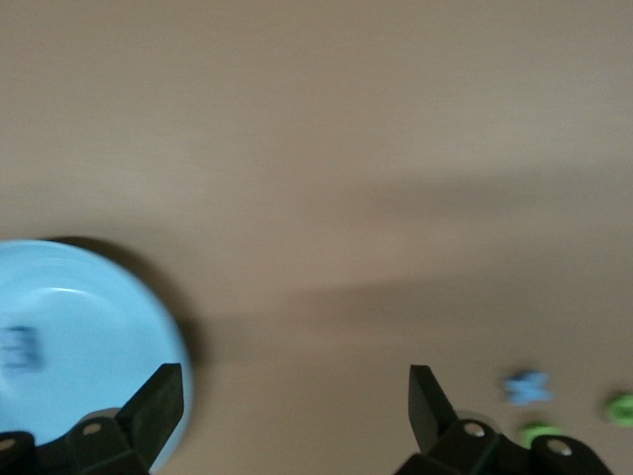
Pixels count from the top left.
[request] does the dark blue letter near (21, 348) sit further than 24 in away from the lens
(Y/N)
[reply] N
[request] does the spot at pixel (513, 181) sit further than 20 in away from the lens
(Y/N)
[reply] N
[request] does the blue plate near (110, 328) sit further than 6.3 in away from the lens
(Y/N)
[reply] Y
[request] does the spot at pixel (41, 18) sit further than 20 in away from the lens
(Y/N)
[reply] N
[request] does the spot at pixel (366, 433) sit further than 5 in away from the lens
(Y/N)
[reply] Y
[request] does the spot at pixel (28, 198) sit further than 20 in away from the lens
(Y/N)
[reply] N
